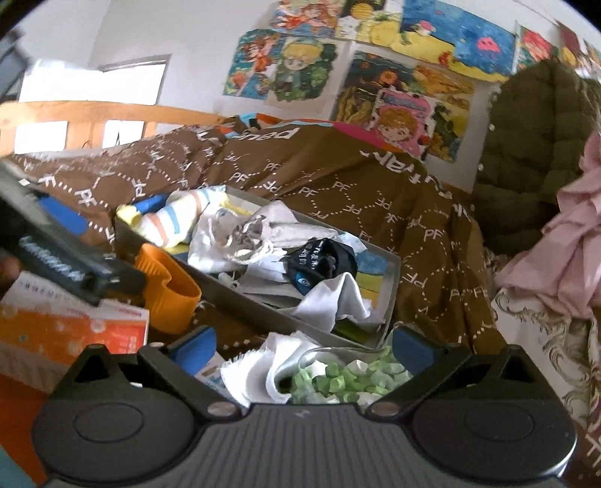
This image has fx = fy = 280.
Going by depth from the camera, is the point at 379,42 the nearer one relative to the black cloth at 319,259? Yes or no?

no

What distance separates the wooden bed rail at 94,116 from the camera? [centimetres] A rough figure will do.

Somewhere near 46 centimetres.

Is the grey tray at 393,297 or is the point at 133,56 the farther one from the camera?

That would be the point at 133,56.

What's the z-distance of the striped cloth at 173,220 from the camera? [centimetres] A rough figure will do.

Close to 33 centimetres.

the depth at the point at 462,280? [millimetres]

I'd estimate 366 millimetres.

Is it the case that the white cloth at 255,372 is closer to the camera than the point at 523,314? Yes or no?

yes

